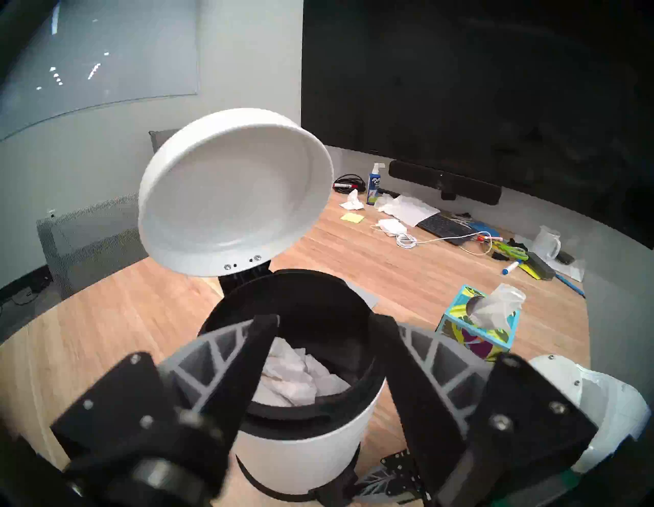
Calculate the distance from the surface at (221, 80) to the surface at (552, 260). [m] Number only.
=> 2.390
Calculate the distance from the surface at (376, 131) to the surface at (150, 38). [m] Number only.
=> 2.056
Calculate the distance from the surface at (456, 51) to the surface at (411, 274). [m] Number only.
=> 0.811
